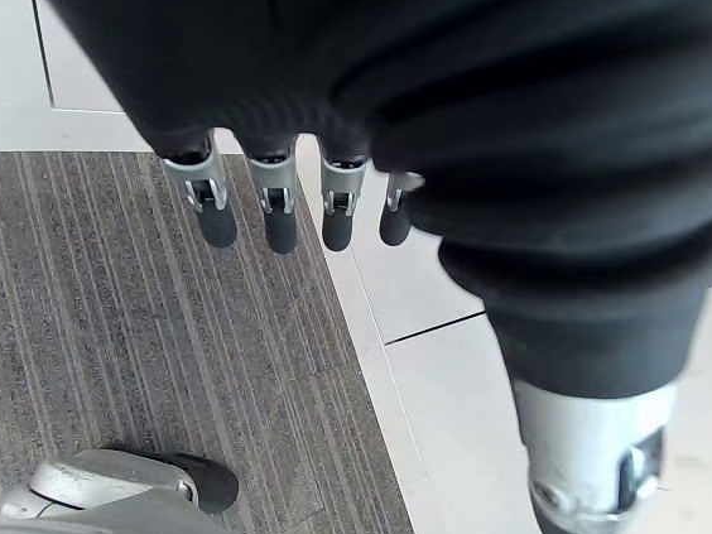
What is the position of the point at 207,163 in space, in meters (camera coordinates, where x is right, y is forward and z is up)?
(-0.044, 0.118, 0.031)

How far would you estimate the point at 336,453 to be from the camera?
0.616 meters

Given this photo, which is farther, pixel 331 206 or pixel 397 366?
pixel 397 366

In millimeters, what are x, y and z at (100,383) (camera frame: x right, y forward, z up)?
(-330, 505, -151)

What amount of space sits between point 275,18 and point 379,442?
0.696 m

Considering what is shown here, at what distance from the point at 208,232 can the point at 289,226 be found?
32mm

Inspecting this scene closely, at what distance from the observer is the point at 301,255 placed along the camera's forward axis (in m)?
0.692

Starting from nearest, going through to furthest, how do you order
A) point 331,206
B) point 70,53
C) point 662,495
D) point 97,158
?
1. point 331,206
2. point 662,495
3. point 70,53
4. point 97,158

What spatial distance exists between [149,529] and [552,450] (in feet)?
0.670

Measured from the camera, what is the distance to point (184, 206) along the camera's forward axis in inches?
24.54

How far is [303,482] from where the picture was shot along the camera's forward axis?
1.896 ft

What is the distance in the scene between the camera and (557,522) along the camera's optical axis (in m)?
0.063

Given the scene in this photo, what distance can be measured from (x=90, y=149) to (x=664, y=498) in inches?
31.80

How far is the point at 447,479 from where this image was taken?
1.821 ft

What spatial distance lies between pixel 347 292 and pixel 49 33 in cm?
49.2

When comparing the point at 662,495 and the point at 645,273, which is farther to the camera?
the point at 662,495

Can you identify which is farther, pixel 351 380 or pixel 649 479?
pixel 351 380

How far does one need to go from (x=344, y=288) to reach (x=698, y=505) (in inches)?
20.85

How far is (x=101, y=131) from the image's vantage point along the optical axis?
0.559 m

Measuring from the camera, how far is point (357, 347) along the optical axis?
68.4 cm

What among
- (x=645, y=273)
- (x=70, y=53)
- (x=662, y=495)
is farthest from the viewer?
(x=70, y=53)

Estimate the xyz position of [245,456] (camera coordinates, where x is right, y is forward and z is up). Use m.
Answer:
(-0.161, 0.554, -0.277)

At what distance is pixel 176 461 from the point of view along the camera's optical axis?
50.2cm
